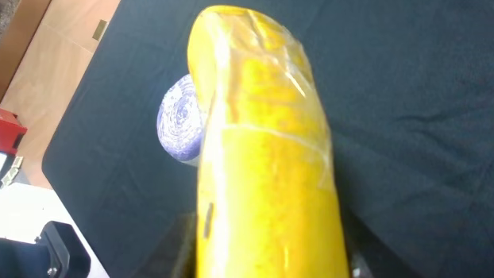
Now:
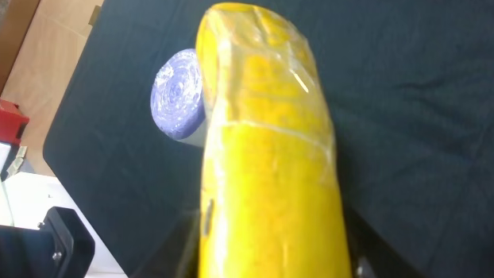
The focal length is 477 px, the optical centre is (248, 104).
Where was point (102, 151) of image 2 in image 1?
[102, 166]
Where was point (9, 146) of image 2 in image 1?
[5, 156]
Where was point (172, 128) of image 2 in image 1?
[178, 149]
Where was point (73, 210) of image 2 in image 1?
[70, 226]
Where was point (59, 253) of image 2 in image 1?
[54, 269]
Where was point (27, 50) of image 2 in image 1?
[29, 60]
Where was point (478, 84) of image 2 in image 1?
[481, 120]
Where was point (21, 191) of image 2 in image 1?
[15, 202]
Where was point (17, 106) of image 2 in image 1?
[15, 115]
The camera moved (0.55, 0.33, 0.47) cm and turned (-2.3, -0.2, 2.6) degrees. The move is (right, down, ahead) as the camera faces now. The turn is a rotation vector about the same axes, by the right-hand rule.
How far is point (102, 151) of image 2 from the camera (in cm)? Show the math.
Match in image 1: (102, 166)
Lens distortion: small
With the camera's turn undone = (102, 166) rotated by (2.3, 0.2, -2.6) degrees = (107, 153)
Disparity in x = 107 - 102 = 5 px, too small to triangulate
Depth ~ 63.1 cm
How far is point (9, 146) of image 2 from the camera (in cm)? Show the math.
Match in image 1: (5, 156)
Lens distortion: small
With the camera's turn undone = (5, 156) rotated by (2.3, 0.2, -2.6) degrees = (10, 147)
Disparity in x = 10 - 9 = 1 px, too small to triangulate
Depth ~ 297.9 cm
